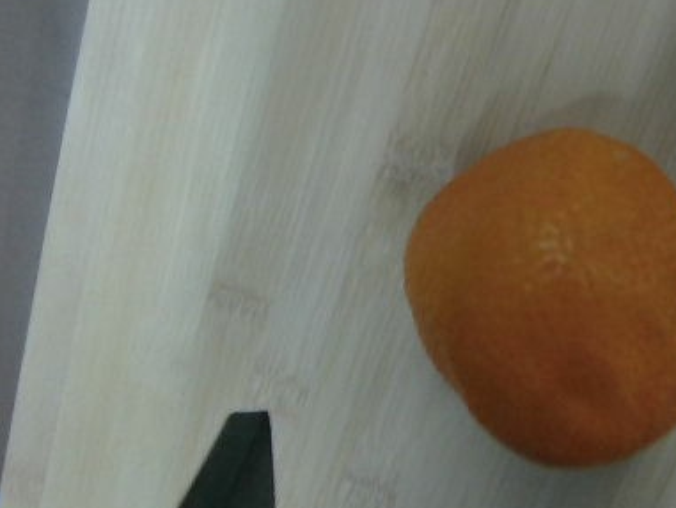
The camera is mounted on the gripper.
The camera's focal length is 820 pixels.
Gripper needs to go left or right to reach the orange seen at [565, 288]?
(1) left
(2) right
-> 2
